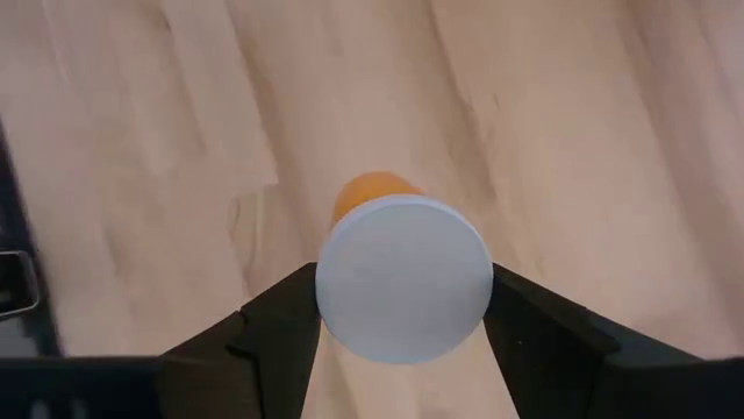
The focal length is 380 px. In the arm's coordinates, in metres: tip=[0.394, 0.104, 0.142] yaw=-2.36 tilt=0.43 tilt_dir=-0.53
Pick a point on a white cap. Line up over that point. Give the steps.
White cap: at (405, 279)
Spot straight below the gripper: (405, 273)
Error right in the image ≈ 0.000 m
Error up in the image ≈ 0.001 m
Image right, in the arm's axes = (cos(yaw), sin(yaw)) = (cos(-2.36), sin(-2.36)) = (-0.710, -0.704)
Image up, in the arm's axes = (-sin(yaw), cos(yaw)) = (0.704, -0.710)
Move = error right * image right + error up * image up = 0.000 * (-0.710, -0.704) + 0.001 * (0.704, -0.710) = (0.001, -0.001) m
New position = tip + move = (0.394, 0.104) + (0.001, -0.001) = (0.395, 0.103) m
Distance to move = sqrt(0.001^2 + (-0.001)^2) = 0.001 m
Lined up to begin with (within 0.02 m)? 0.001 < 0.02, so yes
